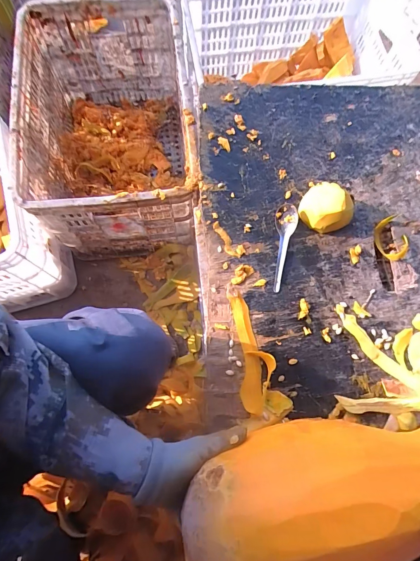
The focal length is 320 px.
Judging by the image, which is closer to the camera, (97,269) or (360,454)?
(360,454)

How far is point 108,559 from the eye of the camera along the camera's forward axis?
0.524m

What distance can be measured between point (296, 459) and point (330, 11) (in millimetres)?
1146

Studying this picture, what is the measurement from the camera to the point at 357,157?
634 millimetres

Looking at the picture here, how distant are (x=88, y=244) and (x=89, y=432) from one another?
0.554 meters

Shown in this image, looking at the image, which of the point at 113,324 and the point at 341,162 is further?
the point at 341,162

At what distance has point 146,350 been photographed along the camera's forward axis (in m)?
0.382

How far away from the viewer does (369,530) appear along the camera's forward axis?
293 mm

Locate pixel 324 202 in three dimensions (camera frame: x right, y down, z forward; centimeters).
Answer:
(20.0, -13.5, 55.6)

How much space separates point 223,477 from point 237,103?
660mm

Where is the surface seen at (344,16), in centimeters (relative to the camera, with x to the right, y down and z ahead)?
(38.0, -74.2, 90.9)

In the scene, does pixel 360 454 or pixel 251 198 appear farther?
pixel 251 198

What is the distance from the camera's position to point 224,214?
1.936 feet

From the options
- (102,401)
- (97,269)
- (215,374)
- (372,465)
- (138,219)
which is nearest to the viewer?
(372,465)

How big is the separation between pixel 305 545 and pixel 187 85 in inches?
30.72

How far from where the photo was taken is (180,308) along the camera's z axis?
0.840 m

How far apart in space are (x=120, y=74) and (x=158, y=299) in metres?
0.668

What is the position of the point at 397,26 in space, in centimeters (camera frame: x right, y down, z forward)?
(46.8, -63.4, 80.7)

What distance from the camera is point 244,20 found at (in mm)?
893

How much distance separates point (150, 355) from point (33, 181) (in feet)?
1.724

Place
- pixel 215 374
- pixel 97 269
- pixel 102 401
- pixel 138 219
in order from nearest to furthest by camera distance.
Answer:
1. pixel 102 401
2. pixel 215 374
3. pixel 138 219
4. pixel 97 269

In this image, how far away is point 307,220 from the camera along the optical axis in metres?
0.568

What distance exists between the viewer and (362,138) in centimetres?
64.6
